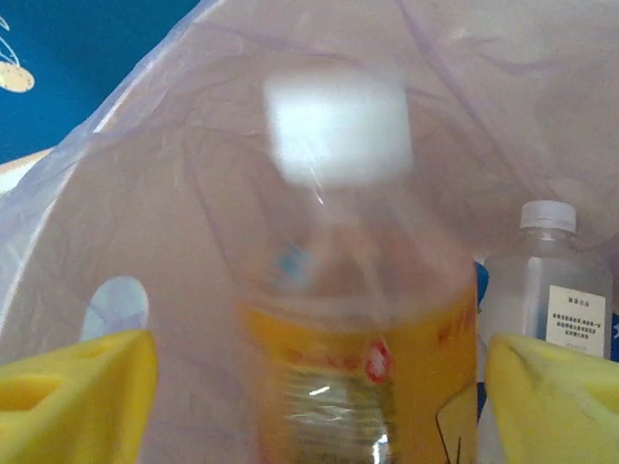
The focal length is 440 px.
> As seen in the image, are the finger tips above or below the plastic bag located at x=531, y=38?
The finger tips appear below the plastic bag located at x=531, y=38 in the image.
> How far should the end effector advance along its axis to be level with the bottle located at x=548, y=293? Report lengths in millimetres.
The bottle located at x=548, y=293 is 111 millimetres ahead.
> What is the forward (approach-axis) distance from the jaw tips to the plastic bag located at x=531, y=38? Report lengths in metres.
The plastic bag located at x=531, y=38 is 0.119 metres ahead.
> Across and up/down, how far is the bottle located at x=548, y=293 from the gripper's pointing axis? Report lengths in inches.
Shift 4.6 inches right and 2.9 inches down.
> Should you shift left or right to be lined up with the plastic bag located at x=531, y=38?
It's right for the plastic bag located at x=531, y=38.
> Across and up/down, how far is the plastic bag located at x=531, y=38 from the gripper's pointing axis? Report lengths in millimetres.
You'd move 85 millimetres right and 50 millimetres up.
